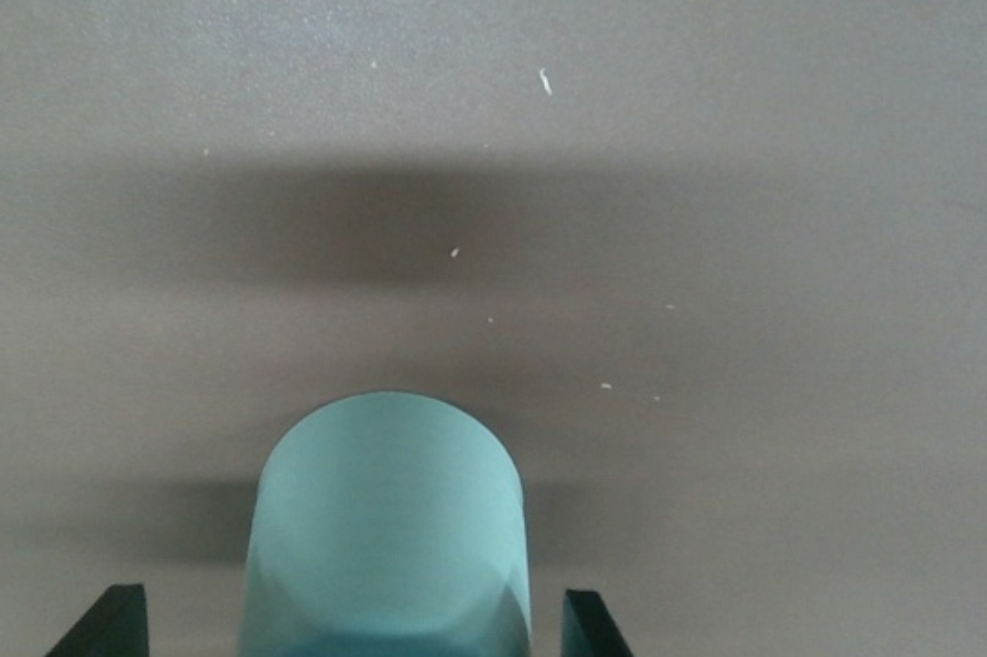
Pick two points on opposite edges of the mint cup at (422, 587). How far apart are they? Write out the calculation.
Actual size: about 6.0 cm
Edge pixels: (246, 587), (527, 587)
Apparent size = 527 - 246 = 281 px
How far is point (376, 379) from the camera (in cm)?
18.9
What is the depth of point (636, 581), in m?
0.211
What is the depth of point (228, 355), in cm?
18.6
